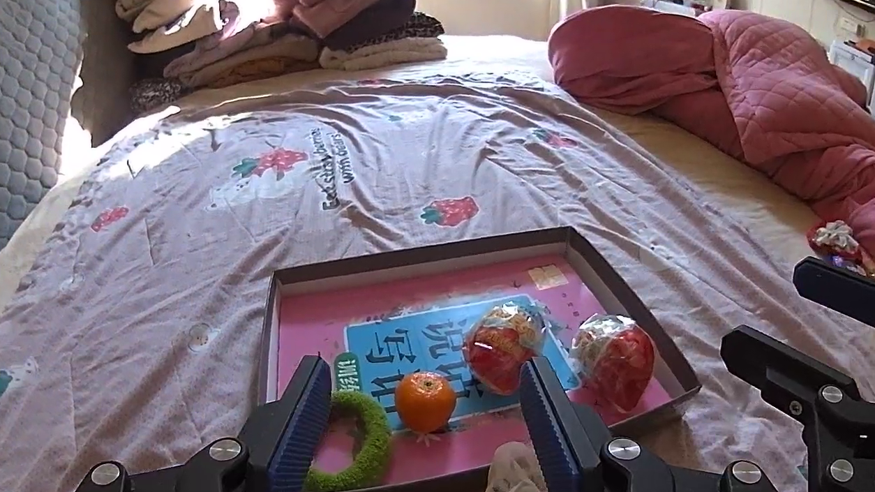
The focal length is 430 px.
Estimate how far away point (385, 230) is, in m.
0.482
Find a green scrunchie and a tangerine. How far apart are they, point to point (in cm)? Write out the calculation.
Green scrunchie: at (372, 457), depth ≈ 23.9 cm
Tangerine: at (422, 397), depth ≈ 26.6 cm
Difference across the image ≈ 4.3 cm
Depth difference = 26.6 - 23.9 = 2.7 cm
Distance = sqrt(difference across the image^2 + depth difference^2) = sqrt(4.3^2 + 2.7^2) = 5.1 cm
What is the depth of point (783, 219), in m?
0.507
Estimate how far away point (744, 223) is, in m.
0.491
